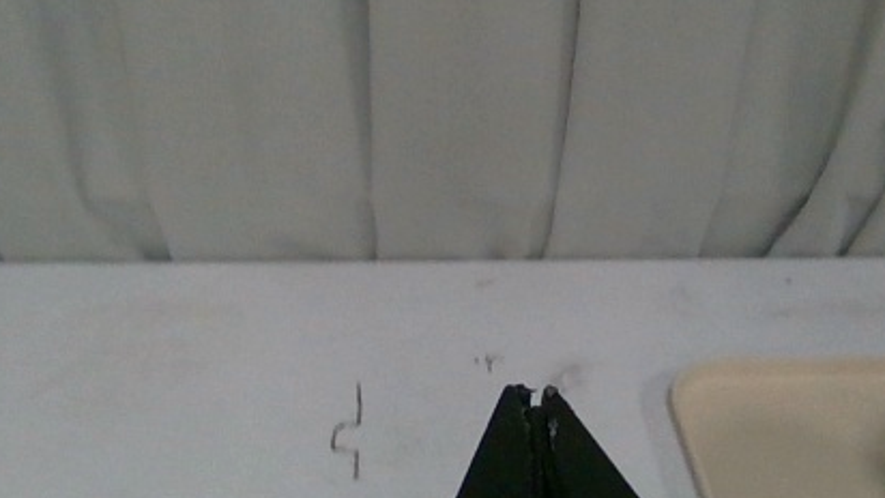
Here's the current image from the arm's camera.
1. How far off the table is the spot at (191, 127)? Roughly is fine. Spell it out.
one hundred twenty millimetres
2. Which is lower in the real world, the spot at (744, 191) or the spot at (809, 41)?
the spot at (744, 191)
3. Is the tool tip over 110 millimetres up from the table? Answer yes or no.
yes
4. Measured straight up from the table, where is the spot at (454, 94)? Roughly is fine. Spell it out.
one hundred forty-one millimetres
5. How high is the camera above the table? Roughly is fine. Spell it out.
three hundred thirty-two millimetres
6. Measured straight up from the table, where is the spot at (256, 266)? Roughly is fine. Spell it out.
zero millimetres
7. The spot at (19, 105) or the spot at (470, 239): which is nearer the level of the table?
the spot at (470, 239)
